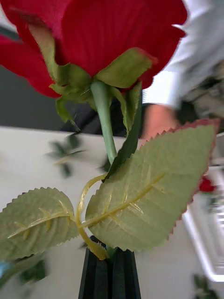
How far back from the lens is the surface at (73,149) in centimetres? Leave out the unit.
54.3

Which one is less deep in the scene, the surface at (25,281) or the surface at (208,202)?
surface at (25,281)

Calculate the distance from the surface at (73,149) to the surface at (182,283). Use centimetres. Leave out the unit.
53.0

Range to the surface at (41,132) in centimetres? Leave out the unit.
51.3

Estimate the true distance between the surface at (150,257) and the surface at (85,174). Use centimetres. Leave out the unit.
30.8

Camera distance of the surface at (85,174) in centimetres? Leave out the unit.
53.2

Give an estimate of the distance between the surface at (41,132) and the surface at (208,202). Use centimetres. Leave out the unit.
72.1

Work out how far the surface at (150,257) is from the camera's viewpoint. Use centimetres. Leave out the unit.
53.0

